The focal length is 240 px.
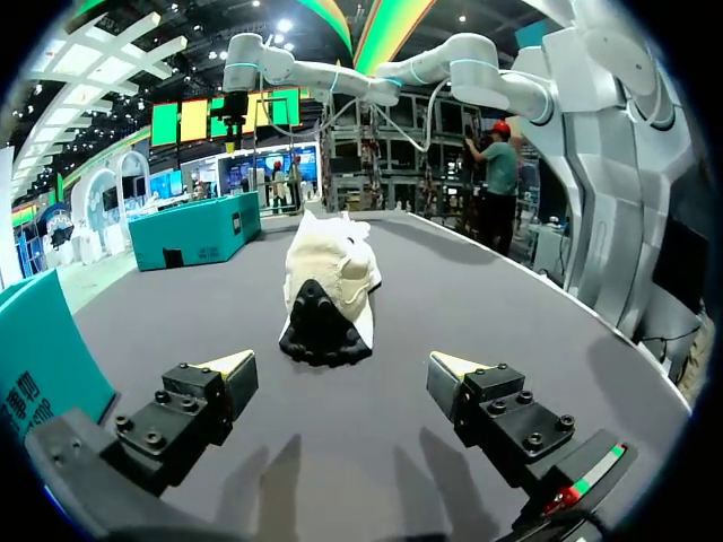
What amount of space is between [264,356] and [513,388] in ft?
0.709

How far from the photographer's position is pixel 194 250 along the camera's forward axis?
1.532ft

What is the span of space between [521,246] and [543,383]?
2389mm

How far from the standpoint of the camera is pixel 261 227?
0.841 m

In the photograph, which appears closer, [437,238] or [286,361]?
[286,361]

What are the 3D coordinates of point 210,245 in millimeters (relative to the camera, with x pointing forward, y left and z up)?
(472, 324, 56)

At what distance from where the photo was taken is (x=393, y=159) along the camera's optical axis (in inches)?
92.96

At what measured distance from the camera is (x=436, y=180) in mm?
2524

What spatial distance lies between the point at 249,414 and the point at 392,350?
0.145 m

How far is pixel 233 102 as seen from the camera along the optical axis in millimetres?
473

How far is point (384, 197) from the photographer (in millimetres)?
2517

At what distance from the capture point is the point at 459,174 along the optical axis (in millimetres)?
2551

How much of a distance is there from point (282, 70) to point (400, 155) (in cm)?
210.6

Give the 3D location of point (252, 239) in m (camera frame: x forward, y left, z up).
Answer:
(0.678, 0.307, 0.092)

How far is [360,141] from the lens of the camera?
7.175ft

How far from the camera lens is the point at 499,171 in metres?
1.840

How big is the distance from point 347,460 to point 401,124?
266.8cm

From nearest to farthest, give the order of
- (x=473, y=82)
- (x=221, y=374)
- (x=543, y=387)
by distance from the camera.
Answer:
(x=221, y=374)
(x=543, y=387)
(x=473, y=82)

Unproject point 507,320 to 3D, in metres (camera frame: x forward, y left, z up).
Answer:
(0.251, -0.194, -0.063)

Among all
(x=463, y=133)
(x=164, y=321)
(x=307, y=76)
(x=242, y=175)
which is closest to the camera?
(x=164, y=321)

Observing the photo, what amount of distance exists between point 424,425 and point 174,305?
0.384 m

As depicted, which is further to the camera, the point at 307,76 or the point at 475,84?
the point at 307,76

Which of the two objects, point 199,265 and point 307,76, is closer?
point 199,265
